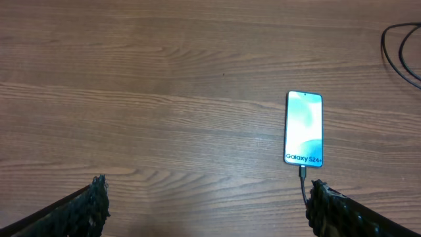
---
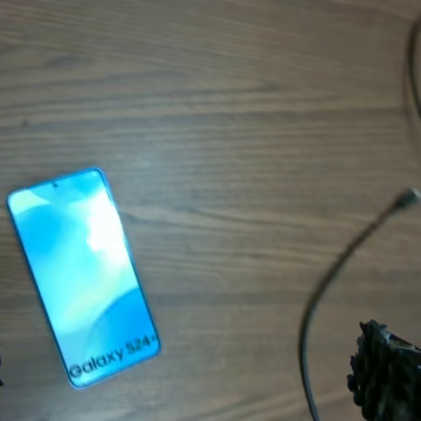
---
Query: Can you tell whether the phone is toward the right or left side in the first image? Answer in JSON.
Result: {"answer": "right"}
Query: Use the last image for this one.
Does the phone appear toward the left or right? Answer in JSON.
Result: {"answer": "left"}
